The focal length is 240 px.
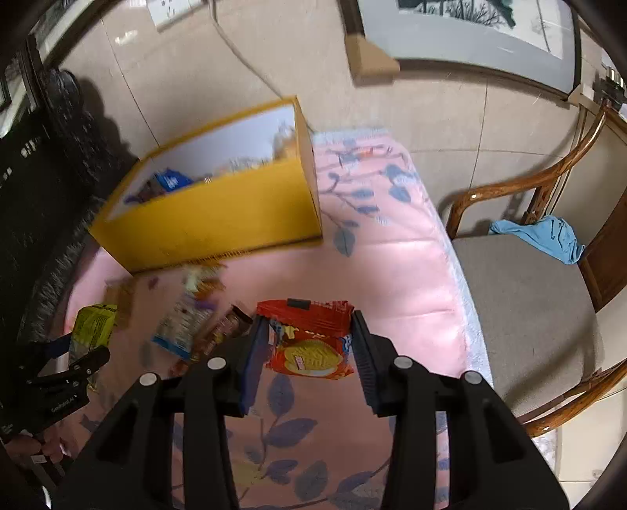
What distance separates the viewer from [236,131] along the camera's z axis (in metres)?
0.37

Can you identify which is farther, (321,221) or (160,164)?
(160,164)

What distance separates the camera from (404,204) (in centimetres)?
29.8

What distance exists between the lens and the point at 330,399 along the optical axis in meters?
0.18

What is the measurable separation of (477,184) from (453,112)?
254 mm

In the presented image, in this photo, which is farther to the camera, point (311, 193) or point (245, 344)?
point (311, 193)

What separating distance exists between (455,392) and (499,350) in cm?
46.1

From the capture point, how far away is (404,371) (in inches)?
2.64

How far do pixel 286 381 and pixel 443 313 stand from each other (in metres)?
0.16

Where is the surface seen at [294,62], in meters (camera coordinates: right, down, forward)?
(-0.032, -0.367, 0.347)

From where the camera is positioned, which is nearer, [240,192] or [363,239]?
[240,192]

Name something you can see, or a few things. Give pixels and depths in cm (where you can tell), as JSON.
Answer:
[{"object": "wooden chair", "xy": [529, 305]}, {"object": "mat", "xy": [392, 267], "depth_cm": 24.8}, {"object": "blue cloth", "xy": [544, 235]}, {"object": "red biscuit packet", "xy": [309, 345], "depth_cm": 10.7}, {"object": "blue packet", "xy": [170, 181], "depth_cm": 31.9}, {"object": "box", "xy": [219, 219], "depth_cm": 24.3}]

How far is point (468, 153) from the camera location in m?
0.49

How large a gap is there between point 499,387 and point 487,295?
207 mm

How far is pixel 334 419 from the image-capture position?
171 millimetres

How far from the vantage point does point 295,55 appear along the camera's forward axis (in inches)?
13.15

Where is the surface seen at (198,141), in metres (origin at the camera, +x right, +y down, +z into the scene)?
(-0.208, -0.214, 0.377)

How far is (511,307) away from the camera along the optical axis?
0.39m
